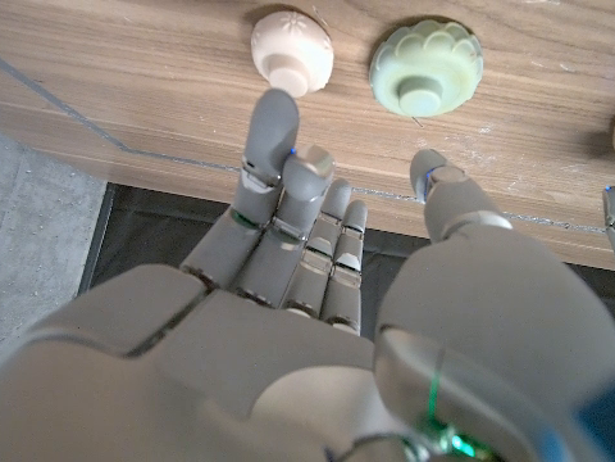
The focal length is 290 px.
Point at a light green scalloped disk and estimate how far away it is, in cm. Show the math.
Location: (428, 62)
Edge pixels: (370, 68), (482, 68)
Apparent size = 482 - 370 = 112 px
Actual size ≈ 6.0 cm
Distance = focal length · actual size / apparent size = 290 · 6.0 / 112 = 15.5 cm
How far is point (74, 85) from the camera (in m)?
0.271
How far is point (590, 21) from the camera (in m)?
0.137
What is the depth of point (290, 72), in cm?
16.9
